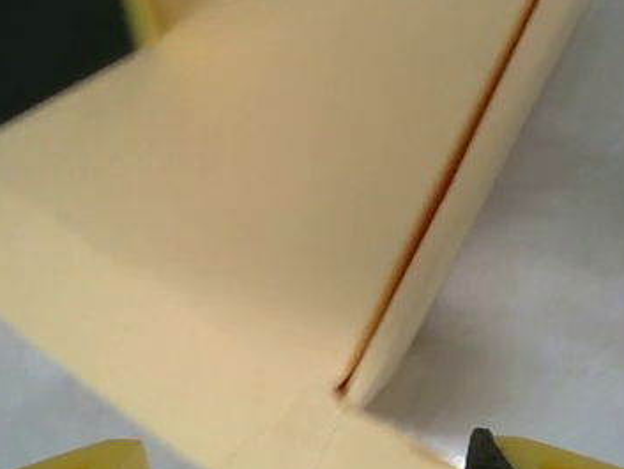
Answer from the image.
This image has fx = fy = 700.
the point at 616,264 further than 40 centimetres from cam No
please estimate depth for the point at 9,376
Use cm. 24.1
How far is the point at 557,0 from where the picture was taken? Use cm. 12.9
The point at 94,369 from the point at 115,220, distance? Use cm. 4.1
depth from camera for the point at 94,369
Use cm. 17.9
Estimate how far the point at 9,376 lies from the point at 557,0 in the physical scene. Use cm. 21.0
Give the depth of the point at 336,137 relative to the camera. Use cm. 14.5
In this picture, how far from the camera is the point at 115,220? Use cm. 16.8
